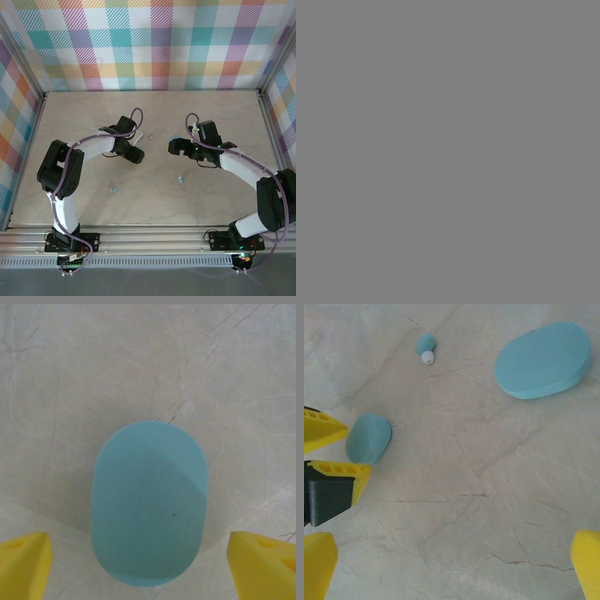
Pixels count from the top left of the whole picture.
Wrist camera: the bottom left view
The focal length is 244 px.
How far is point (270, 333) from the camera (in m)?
0.104
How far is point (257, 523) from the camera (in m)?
0.112
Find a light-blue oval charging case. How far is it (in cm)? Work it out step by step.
Location: (150, 501)
Edges: (143, 585), (154, 421)
Size in pixels = √((154 − 143)² + (585 − 421)²) = 164 px
True size ≈ 5.9 cm
Depth = focal length × true size / size in pixels = 244 × 5.9 / 164 = 8.8 cm
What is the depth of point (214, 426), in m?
0.107
